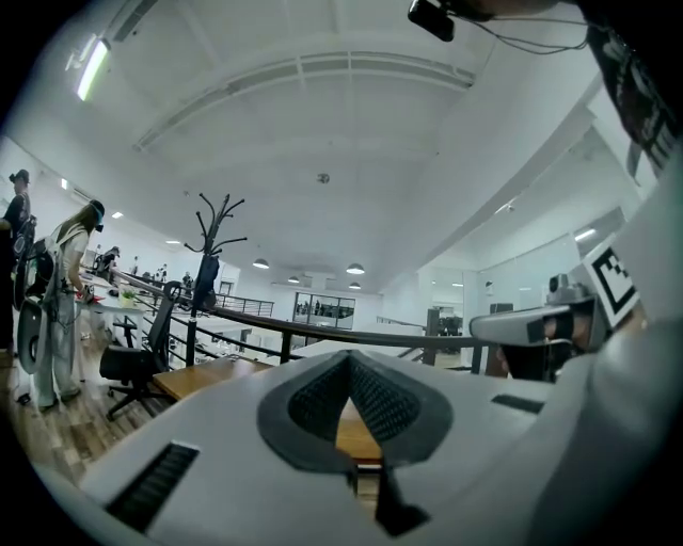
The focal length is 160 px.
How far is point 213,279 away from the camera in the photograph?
2.501ft

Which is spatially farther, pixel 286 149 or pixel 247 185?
pixel 247 185

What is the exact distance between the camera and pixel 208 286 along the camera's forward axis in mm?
724

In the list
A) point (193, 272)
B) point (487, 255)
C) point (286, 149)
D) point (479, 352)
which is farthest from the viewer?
point (193, 272)

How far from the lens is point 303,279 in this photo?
6584 millimetres

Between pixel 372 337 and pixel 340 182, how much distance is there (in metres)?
3.133

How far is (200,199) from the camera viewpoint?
3.102 metres

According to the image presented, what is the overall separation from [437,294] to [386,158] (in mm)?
3199

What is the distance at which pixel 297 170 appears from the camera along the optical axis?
9.336 ft

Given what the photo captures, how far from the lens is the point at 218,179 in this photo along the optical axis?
295.3cm

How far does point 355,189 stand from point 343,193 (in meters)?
0.330

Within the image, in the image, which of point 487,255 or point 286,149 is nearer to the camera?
point 286,149

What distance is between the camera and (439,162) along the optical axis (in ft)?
6.644

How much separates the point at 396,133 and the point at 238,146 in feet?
9.090

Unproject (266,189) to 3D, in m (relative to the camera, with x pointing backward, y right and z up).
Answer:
(-3.378, -1.857, 1.976)

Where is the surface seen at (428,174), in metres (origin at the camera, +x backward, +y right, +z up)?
(-2.443, 1.521, 1.760)

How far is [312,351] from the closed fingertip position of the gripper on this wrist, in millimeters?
2554

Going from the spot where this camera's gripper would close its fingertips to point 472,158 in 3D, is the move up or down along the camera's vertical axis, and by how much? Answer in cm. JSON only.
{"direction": "up", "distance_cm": 129.9}

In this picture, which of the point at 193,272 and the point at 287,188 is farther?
the point at 193,272

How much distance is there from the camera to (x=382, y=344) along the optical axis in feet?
3.328

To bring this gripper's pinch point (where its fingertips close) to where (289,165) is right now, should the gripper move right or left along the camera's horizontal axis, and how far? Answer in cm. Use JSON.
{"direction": "left", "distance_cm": 107.1}

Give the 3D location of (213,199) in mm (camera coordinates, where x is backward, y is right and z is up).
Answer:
(-3576, -3660, 2027)

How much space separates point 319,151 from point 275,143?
2.595ft

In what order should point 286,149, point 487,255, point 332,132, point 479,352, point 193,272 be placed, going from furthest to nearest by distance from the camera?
1. point 193,272
2. point 487,255
3. point 286,149
4. point 332,132
5. point 479,352

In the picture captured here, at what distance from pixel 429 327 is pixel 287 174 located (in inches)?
154.70

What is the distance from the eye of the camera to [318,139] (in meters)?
2.168

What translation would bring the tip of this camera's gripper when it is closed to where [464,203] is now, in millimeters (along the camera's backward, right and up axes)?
(-1380, 1360, 833)
